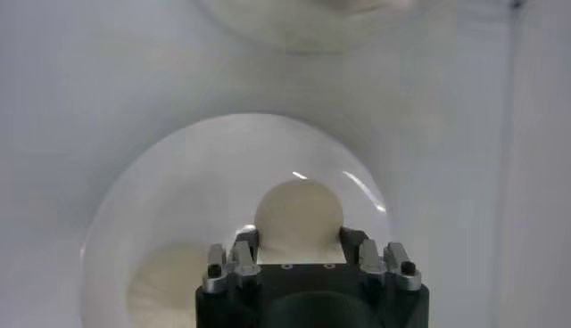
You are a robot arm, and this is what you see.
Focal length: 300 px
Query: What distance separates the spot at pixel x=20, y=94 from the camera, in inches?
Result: 10.0
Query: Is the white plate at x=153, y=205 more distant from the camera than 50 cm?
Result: No.
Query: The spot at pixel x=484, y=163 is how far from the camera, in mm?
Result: 404
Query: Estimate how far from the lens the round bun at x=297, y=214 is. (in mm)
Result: 227
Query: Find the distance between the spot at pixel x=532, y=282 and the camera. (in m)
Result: 0.432
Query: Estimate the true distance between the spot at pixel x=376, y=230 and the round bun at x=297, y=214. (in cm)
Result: 14.1
